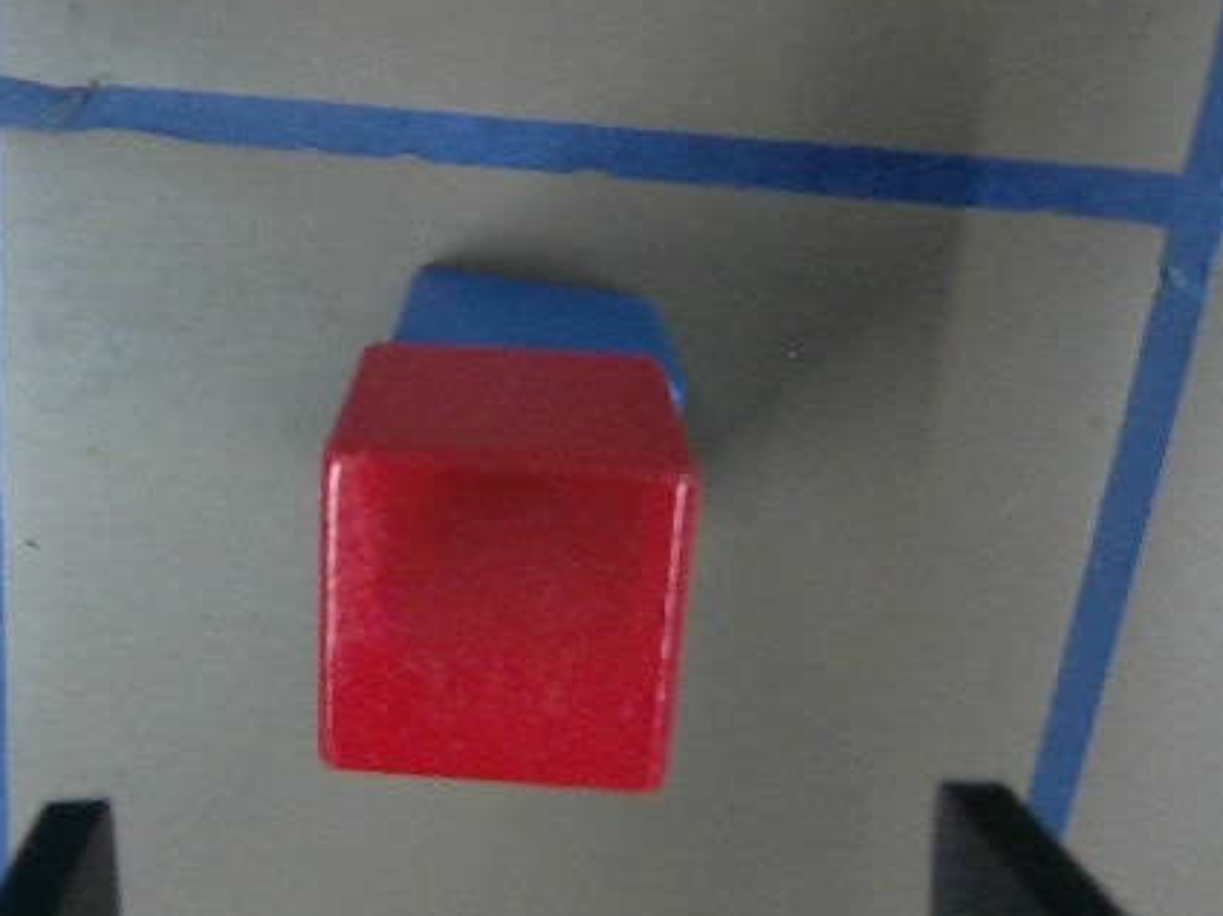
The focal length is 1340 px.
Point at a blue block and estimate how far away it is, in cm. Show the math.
Pixel: (542, 313)
Endpoints: (409, 291), (678, 358)
Size in the image = √((678 − 409)² + (358 − 291)²) = 277 px
Actual size ≈ 5.3 cm
Distance = focal length × actual size / size in the image = 1340 × 5.3 / 277 = 25.6 cm
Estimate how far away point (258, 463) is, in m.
0.284
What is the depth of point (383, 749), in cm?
18.5
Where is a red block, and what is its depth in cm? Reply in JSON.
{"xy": [504, 570], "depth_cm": 17.7}
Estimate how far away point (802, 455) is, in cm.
27.4
